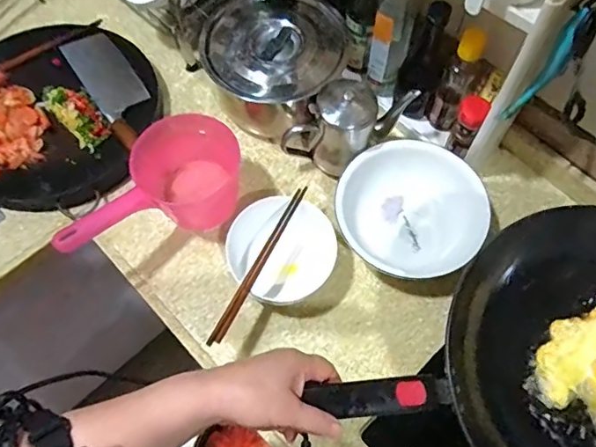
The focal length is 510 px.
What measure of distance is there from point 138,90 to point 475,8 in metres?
0.539

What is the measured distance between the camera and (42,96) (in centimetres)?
80.9

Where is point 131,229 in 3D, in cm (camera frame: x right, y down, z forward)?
(-24.9, 0.9, 77.2)

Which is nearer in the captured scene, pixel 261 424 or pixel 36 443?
pixel 36 443

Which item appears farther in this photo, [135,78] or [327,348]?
[135,78]

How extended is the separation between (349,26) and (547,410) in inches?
24.18

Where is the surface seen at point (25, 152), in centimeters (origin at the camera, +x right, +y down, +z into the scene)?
(-40.8, -10.7, 77.7)

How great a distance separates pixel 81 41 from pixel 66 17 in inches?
5.16

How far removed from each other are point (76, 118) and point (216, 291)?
34.2 centimetres

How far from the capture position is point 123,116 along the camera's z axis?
0.808 m

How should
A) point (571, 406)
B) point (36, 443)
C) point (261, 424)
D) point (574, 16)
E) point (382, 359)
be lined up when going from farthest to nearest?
point (382, 359) > point (571, 406) > point (574, 16) > point (261, 424) > point (36, 443)

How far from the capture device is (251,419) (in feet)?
1.391

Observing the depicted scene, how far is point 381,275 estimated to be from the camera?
2.441ft

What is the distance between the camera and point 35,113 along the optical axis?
796mm

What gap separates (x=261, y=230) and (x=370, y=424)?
30.1 cm

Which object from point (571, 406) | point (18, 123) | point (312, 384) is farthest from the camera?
point (18, 123)

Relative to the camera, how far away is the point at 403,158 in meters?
0.753

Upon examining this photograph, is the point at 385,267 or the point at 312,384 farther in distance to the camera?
the point at 385,267

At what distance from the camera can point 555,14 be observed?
1.688ft

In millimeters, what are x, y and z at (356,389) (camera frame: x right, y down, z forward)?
(55, 155, 473)

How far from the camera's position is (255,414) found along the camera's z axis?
1.394ft

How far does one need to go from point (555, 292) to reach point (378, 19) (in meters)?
0.447

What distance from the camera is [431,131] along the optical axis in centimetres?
84.3
